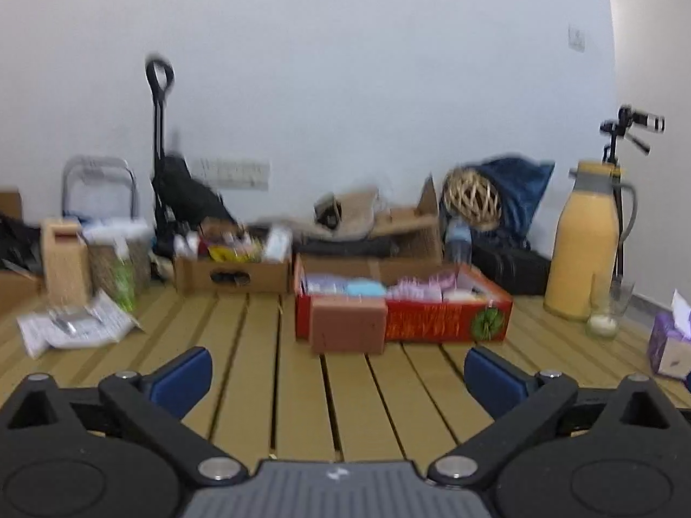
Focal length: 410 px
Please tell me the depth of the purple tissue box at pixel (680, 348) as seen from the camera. 419 mm
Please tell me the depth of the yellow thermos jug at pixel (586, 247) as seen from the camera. 660 mm
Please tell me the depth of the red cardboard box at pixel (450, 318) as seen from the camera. 559 mm
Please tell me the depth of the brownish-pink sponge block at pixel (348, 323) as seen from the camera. 512 mm
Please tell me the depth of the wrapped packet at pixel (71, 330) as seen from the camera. 483 mm
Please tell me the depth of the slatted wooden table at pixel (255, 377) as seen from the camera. 447 mm
